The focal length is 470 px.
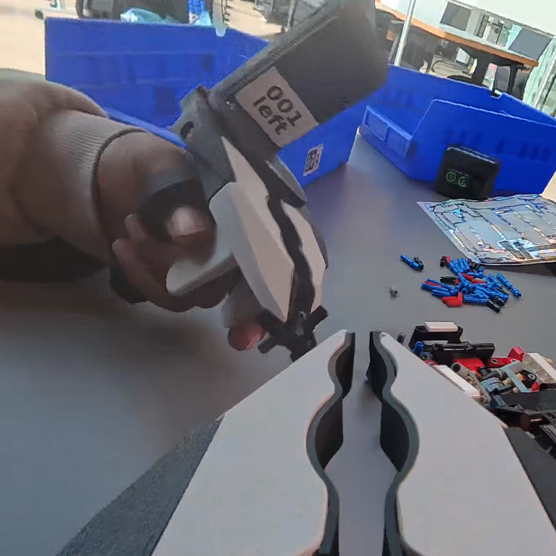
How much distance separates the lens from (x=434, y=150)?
0.658m

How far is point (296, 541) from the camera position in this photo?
0.213 ft

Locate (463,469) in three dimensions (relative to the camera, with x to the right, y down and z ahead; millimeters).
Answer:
(33, 34, 74)

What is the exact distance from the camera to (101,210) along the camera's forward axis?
302mm

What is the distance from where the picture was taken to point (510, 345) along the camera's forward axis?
1.151ft

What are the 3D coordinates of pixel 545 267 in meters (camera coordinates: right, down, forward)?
(0.304, -0.011, 0.498)

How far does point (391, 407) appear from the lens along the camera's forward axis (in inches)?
3.72

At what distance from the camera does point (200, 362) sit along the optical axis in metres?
0.287

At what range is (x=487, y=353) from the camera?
283 millimetres

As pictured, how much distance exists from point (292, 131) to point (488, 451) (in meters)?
0.254

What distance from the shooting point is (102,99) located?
553mm

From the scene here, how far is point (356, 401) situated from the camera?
0.897 ft

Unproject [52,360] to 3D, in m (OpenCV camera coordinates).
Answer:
(-0.116, 0.049, 0.273)
